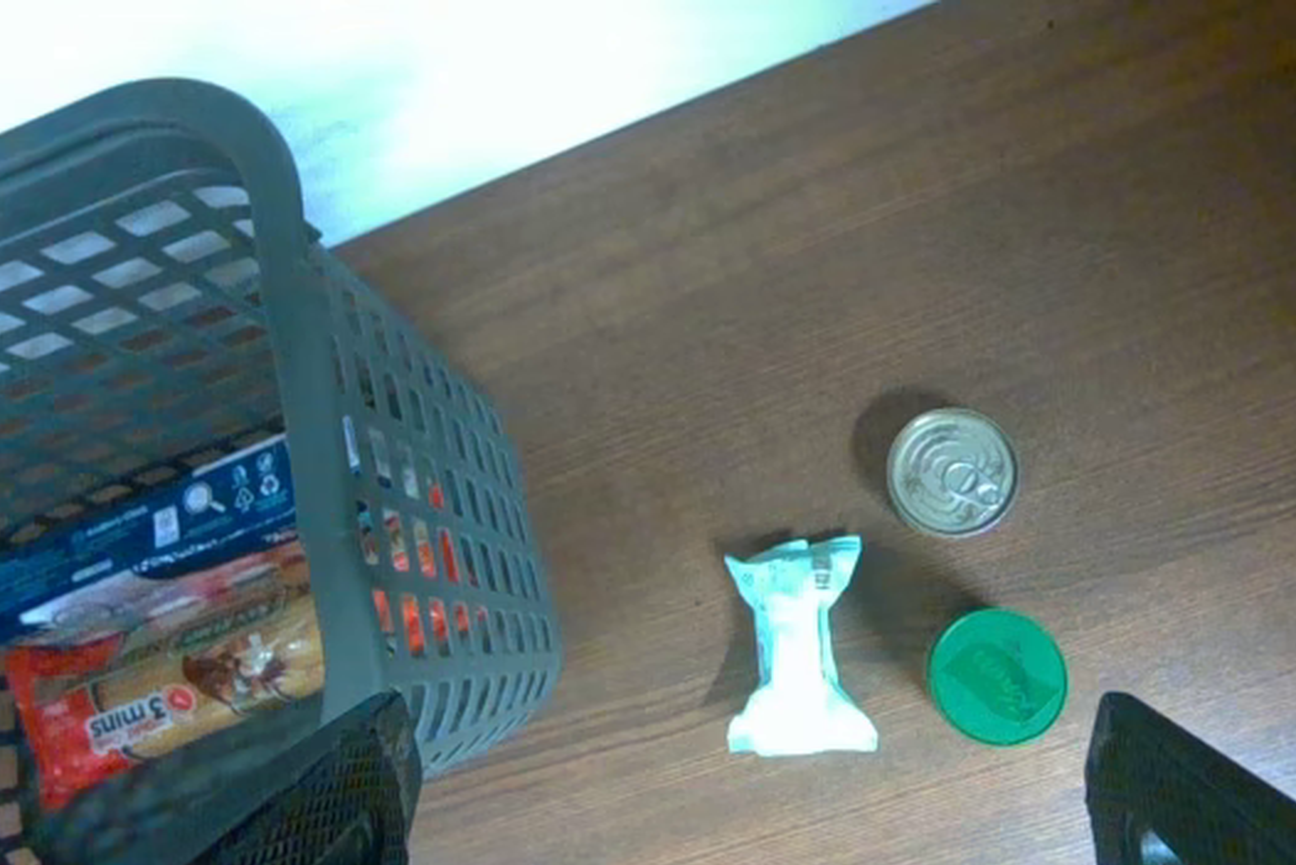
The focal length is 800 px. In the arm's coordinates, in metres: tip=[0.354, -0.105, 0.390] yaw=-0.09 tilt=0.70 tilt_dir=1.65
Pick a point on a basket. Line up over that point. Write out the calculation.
Basket: pixel (186, 336)
Where the gripper would land: (853, 668)
Error right in the picture ~ -0.339 m
Error up in the picture ~ 0.165 m
Picture right, in the arm's axes = (cos(yaw), sin(yaw)) = (cos(-0.09), sin(-0.09)) = (0.996, -0.090)
Picture up, in the arm's axes = (-sin(yaw), cos(yaw)) = (0.090, 0.996)
Move = error right * picture right + error up * picture up = -0.339 * (0.996, -0.090) + 0.165 * (0.090, 0.996) = (-0.323, 0.195) m
Target = tip + move = (0.354, -0.105) + (-0.323, 0.195) = (0.031, 0.090) m
Length of the move = sqrt((-0.323)**2 + 0.195**2) = 0.377 m
Lined up already (within 0.02 m)? 0.377 >= 0.02, so no
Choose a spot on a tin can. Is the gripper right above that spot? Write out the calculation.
Tin can: pixel (952, 457)
Where the gripper would land: (853, 668)
Error right in the picture ~ 0.060 m
Error up in the picture ~ 0.120 m
Picture right, in the arm's axes = (cos(yaw), sin(yaw)) = (cos(-0.09), sin(-0.09)) = (0.996, -0.090)
Picture up, in the arm's axes = (-sin(yaw), cos(yaw)) = (0.090, 0.996)
Move = error right * picture right + error up * picture up = 0.060 * (0.996, -0.090) + 0.120 * (0.090, 0.996) = (0.071, 0.114) m
Target = tip + move = (0.354, -0.105) + (0.071, 0.114) = (0.425, 0.009) m
Length of the move = sqrt(0.071**2 + 0.114**2) = 0.134 m
Lined up (within 0.02 m)? 0.134 >= 0.02, so no
